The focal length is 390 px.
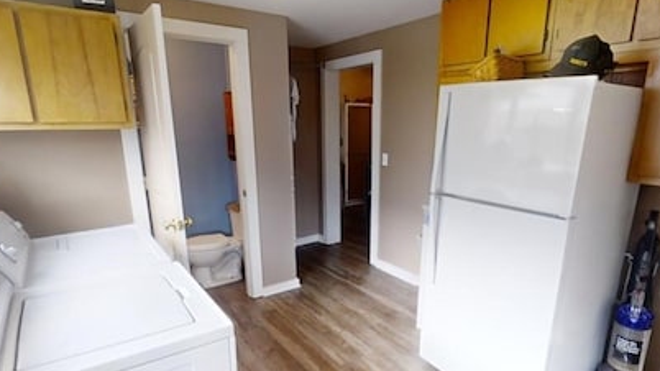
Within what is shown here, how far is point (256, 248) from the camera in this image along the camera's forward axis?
10.4ft

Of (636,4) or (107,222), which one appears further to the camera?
(107,222)

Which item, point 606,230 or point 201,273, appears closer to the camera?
point 606,230

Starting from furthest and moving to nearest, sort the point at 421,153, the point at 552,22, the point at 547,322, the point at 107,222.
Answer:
1. the point at 421,153
2. the point at 107,222
3. the point at 552,22
4. the point at 547,322

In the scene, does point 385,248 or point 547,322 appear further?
point 385,248

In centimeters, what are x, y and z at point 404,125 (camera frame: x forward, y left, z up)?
(340, -65, 50)

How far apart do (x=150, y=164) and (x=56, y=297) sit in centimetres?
115

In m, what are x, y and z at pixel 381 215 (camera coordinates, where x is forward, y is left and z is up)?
(3.76, -0.51, -0.31)

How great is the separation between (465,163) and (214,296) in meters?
2.35

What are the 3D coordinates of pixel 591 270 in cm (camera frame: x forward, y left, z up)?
(175, -123, -40)

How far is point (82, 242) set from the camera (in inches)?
82.8

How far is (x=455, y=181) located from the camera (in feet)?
6.53

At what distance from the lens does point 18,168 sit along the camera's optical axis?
2223 mm

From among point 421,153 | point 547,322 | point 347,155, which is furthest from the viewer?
point 347,155

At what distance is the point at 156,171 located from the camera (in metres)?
2.26

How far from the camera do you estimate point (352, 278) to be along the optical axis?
3618 mm

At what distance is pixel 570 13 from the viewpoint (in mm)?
1971

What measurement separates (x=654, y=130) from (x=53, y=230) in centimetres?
316

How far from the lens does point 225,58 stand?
3.88 meters

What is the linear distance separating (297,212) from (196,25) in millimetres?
2344

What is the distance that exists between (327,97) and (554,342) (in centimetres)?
329

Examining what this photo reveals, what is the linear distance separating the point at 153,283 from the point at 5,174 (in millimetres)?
1389

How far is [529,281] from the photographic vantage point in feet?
5.52
